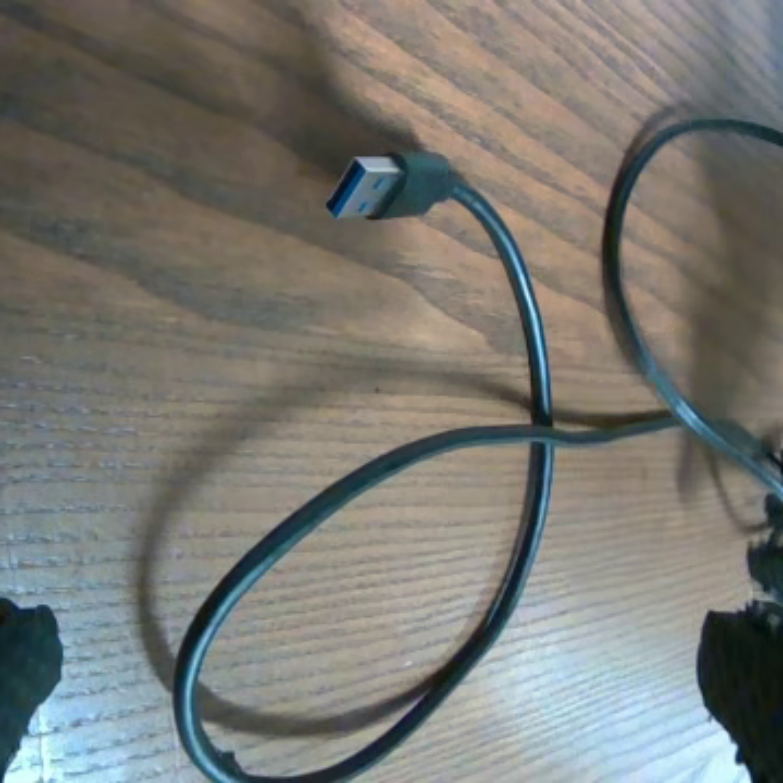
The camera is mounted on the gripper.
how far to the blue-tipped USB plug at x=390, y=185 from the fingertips I'd put it at 9 cm.
